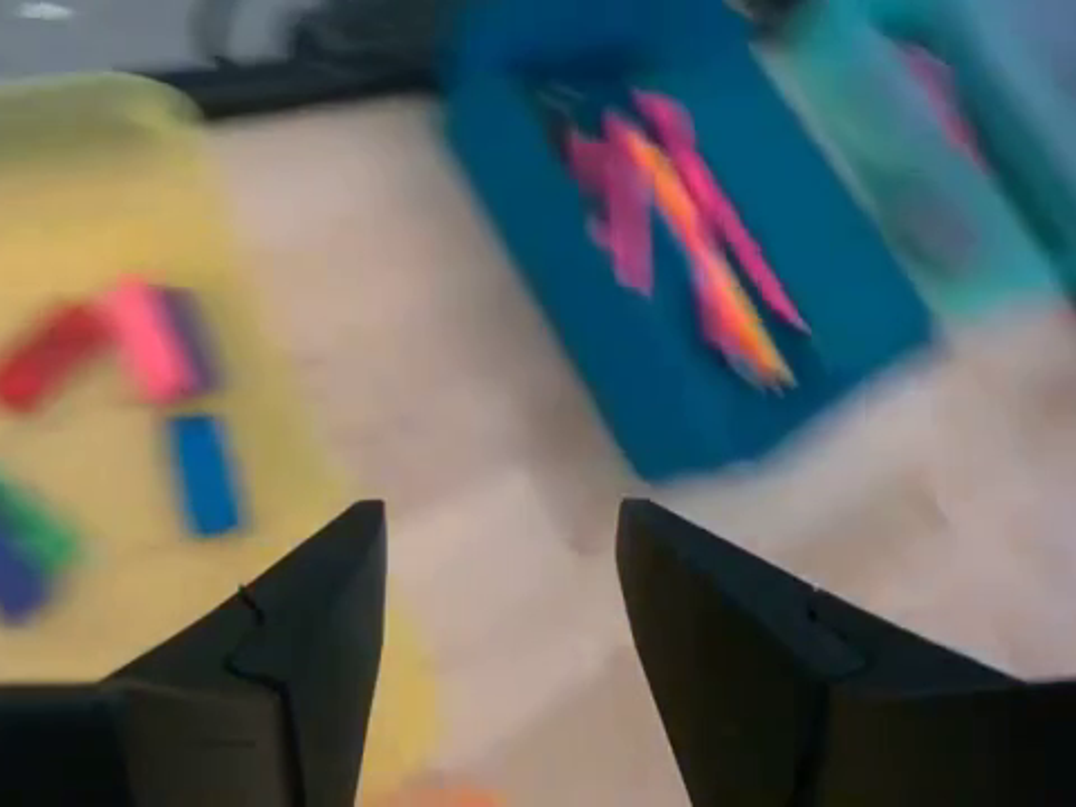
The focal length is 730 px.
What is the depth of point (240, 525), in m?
0.280
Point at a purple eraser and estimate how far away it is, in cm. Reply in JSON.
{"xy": [182, 310], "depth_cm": 30.1}
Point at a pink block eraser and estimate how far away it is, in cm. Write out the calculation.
Pixel: (158, 368)
Opposite edges: (121, 281), (172, 398)
Apparent size = √((172 − 121)² + (398 − 281)²) = 128 px
Real size ≈ 5.3 cm
Depth = focal length × real size ÷ apparent size = 730 × 5.3 ÷ 128 = 30.2 cm
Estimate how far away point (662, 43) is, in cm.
44.9
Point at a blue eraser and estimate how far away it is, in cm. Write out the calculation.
Pixel: (198, 436)
Opposite edges: (194, 415), (217, 532)
Apparent size = √((217 − 194)² + (532 − 415)²) = 119 px
Real size ≈ 4.7 cm
Depth = focal length × real size ÷ apparent size = 730 × 4.7 ÷ 119 = 28.8 cm
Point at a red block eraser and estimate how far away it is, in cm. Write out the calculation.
Pixel: (23, 377)
Opposite edges: (28, 337), (65, 379)
Apparent size = √((65 − 28)² + (379 − 337)²) = 56 px
Real size ≈ 2.1 cm
Depth = focal length × real size ÷ apparent size = 730 × 2.1 ÷ 56 = 27.4 cm
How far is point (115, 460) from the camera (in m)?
0.274
